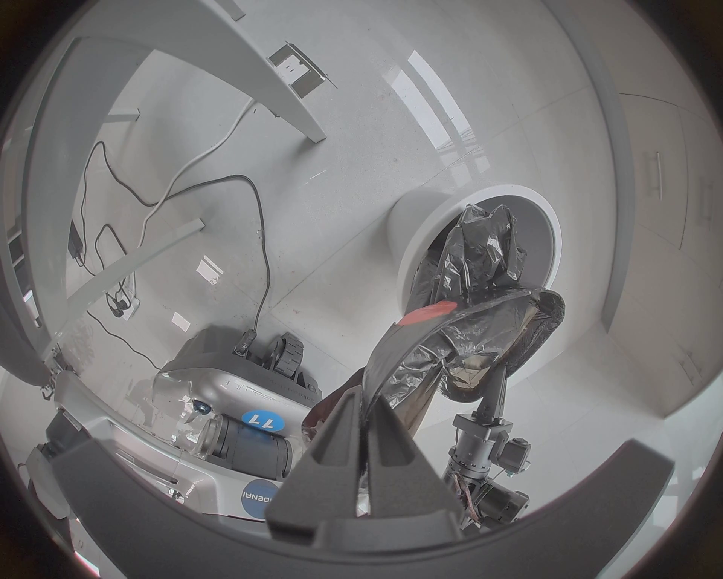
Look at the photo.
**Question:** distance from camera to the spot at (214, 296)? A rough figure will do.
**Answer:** 0.47 m

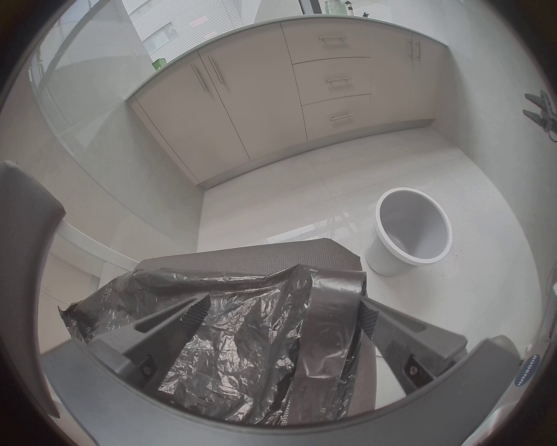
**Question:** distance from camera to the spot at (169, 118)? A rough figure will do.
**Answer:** 0.56 m

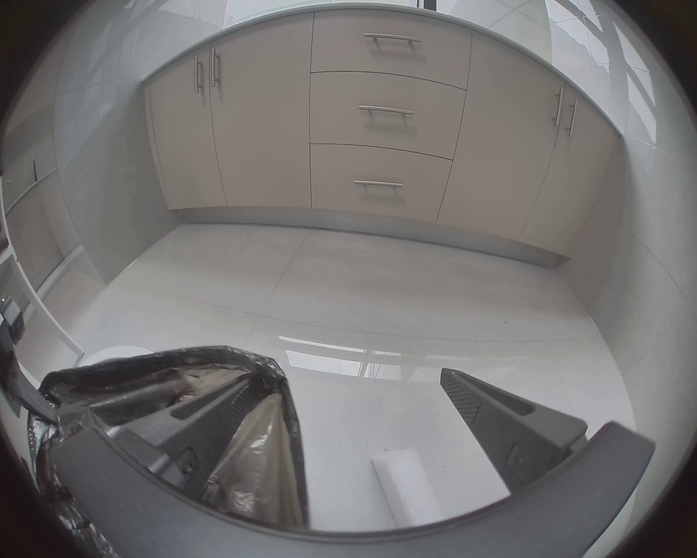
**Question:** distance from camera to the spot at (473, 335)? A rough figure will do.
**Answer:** 0.40 m

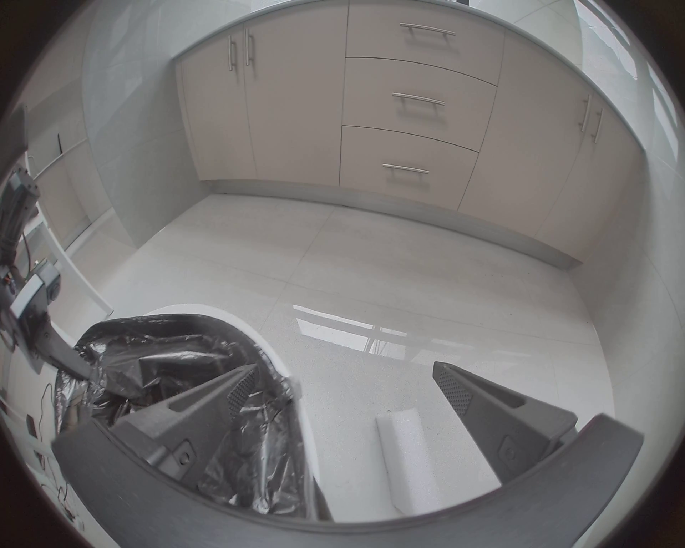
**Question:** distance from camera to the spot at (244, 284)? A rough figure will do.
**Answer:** 0.47 m

